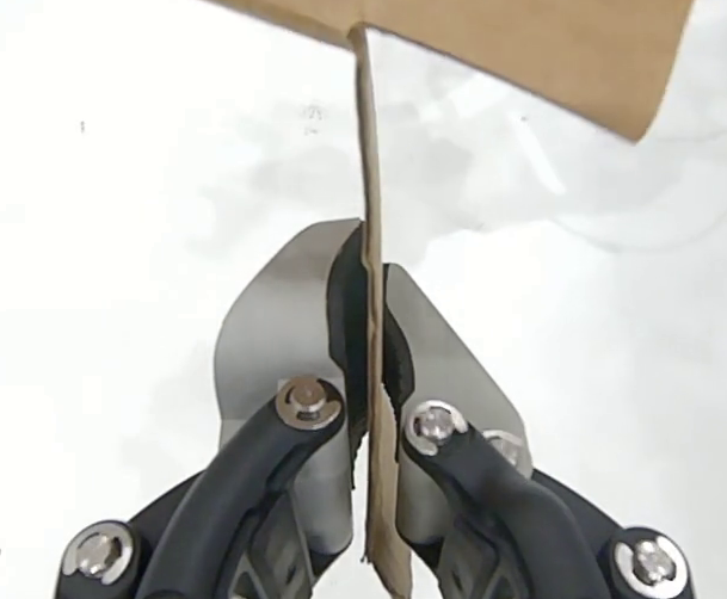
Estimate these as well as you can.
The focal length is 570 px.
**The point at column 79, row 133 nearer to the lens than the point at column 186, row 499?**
No.

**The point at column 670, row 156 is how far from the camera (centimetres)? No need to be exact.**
35

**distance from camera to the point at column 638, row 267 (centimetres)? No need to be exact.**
33

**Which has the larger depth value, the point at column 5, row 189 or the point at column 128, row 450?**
point at column 5, row 189

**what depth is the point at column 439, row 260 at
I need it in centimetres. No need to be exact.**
35

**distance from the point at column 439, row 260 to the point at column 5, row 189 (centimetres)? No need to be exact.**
31

